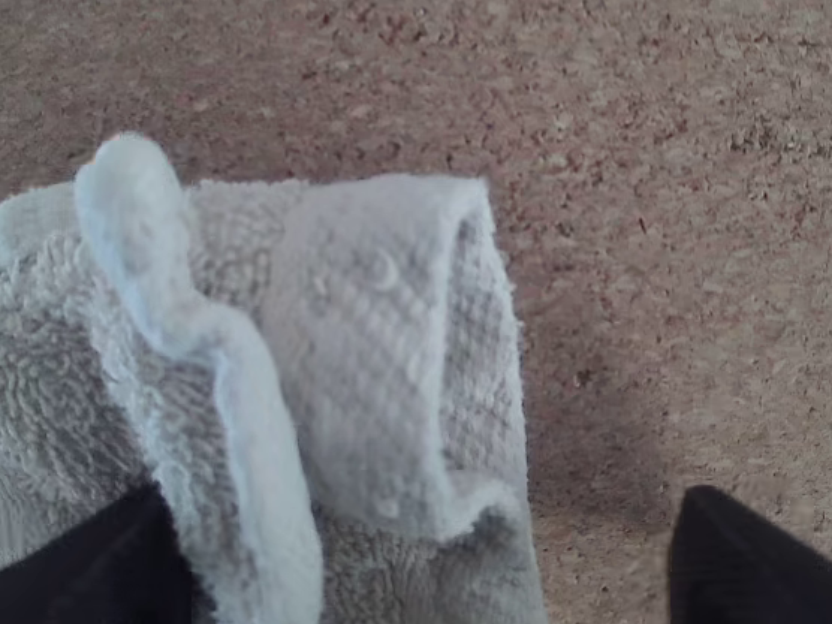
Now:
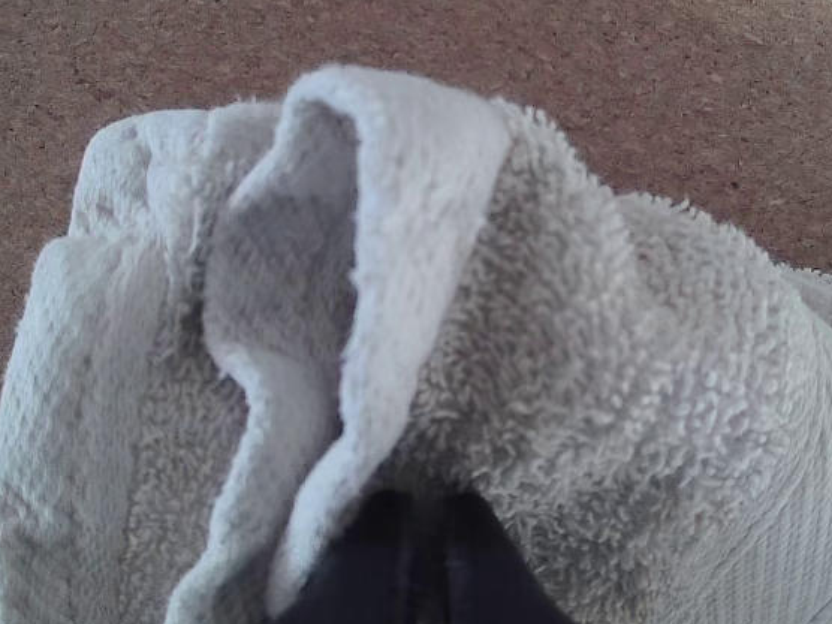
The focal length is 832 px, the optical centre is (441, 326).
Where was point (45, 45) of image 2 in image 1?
out of view
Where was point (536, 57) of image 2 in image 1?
out of view
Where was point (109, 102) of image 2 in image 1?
out of view
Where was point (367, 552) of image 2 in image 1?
on the gripper
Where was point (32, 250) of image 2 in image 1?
out of view
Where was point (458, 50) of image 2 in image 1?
out of view
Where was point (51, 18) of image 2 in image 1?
out of view
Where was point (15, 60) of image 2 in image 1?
out of view
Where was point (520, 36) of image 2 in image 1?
out of view
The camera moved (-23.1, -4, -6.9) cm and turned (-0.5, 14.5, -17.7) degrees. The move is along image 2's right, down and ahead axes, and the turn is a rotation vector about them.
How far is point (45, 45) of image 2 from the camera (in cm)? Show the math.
Same point in image 1: out of view, so can't triangulate
Estimated depth ~ 11.2 cm
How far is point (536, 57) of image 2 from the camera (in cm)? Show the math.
Same point in image 1: out of view, so can't triangulate
Estimated depth ~ 12.5 cm
